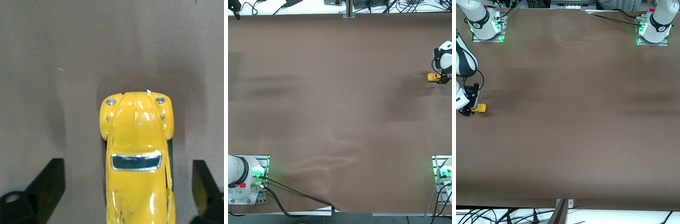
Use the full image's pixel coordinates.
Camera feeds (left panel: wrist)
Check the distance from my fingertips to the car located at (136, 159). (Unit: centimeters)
3.0
